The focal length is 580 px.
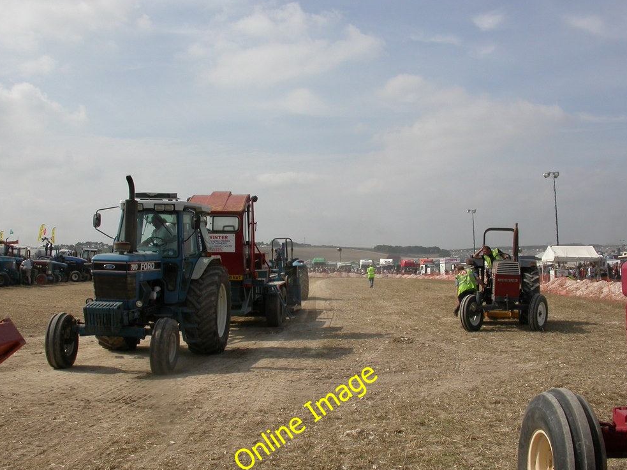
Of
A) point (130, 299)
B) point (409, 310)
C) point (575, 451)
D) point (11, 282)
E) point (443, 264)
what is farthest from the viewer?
point (443, 264)

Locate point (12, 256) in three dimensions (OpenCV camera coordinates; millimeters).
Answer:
(-15810, 1109, 30146)

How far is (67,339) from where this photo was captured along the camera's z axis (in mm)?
7815

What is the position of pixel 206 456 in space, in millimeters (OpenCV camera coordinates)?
(-825, 1705, 4421)

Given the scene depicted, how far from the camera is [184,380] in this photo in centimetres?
709

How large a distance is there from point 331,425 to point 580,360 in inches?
182

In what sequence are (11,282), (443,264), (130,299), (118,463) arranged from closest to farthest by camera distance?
(118,463) < (130,299) < (11,282) < (443,264)

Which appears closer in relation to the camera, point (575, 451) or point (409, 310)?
point (575, 451)

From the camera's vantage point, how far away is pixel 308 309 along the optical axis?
56.9ft

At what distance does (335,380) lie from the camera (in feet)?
23.1

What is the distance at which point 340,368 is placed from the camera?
774 cm

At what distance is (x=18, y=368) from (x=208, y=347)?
2605mm

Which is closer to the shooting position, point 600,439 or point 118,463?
point 600,439

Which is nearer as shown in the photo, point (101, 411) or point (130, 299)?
point (101, 411)

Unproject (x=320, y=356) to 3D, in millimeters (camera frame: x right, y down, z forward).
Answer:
(106, 1846, 8716)

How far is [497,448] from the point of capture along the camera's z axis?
15.0 feet

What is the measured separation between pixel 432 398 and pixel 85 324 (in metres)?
4.67

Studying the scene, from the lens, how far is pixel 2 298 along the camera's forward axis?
20.7m

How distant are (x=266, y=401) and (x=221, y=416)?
693mm

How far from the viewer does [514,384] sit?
265 inches

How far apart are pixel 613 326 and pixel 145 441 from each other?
10.3 meters

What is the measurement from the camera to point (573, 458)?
9.93ft

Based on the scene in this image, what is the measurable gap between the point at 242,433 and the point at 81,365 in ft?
13.4
